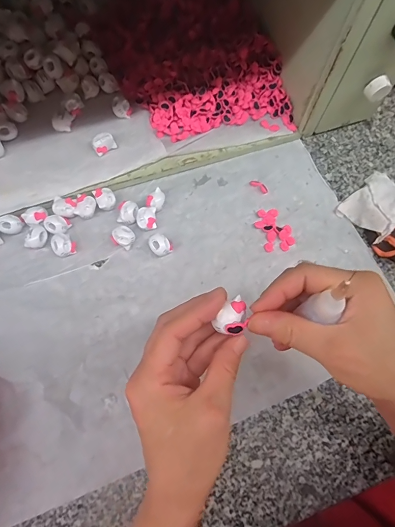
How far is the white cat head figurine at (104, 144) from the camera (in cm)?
39.1
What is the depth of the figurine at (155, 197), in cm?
38.9
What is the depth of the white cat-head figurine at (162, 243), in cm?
37.2
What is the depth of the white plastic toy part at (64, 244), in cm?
36.9
